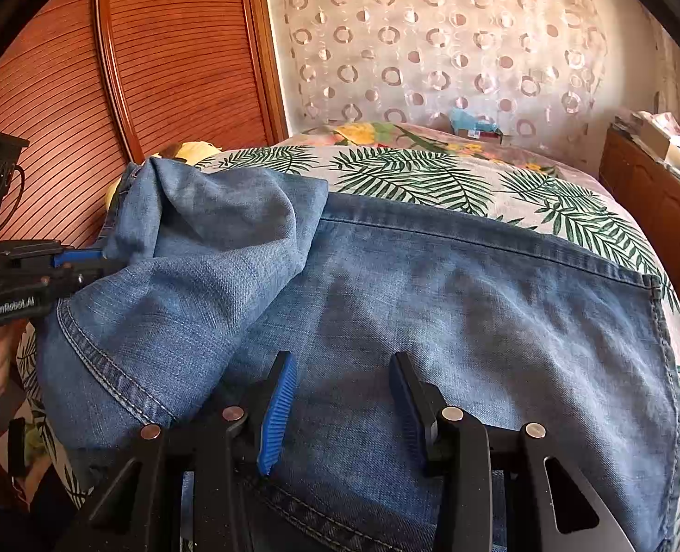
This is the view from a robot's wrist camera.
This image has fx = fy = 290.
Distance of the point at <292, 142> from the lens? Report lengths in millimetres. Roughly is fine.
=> 1127 mm
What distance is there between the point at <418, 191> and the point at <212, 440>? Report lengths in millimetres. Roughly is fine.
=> 258 mm
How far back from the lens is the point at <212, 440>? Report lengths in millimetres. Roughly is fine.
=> 62 mm
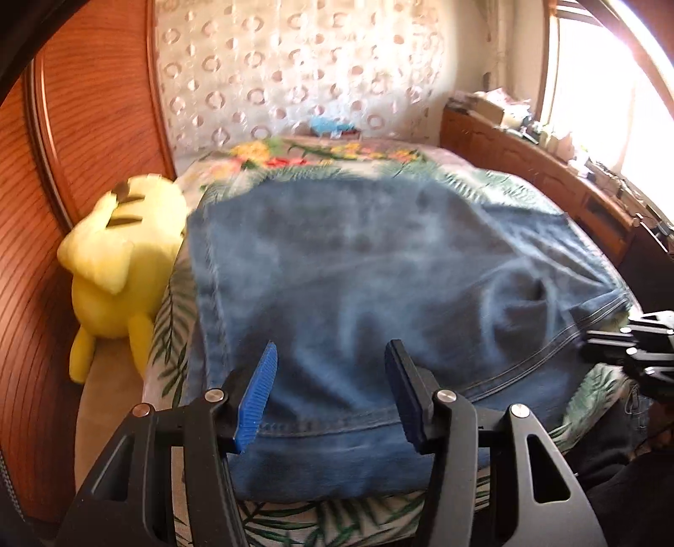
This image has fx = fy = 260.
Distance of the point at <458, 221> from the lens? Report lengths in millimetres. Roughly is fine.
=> 212 mm
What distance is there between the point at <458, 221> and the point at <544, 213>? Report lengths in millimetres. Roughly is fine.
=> 274 mm
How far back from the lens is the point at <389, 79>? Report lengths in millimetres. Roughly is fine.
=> 1520 mm
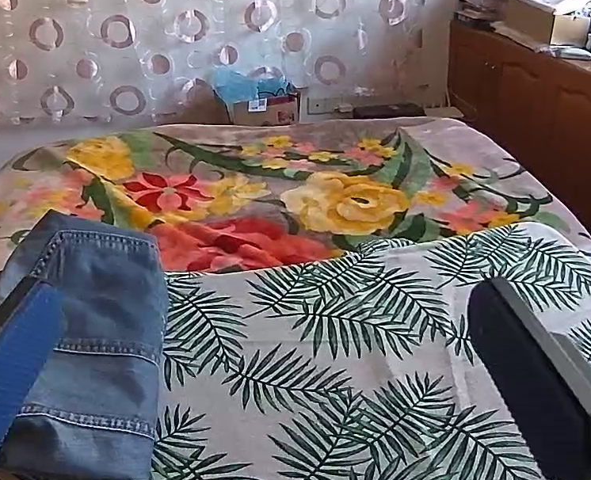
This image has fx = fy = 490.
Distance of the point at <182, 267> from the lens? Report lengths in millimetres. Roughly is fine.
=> 959 mm
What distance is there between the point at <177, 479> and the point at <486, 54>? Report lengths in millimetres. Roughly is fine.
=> 2066 mm
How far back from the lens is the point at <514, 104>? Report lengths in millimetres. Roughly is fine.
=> 1809 mm
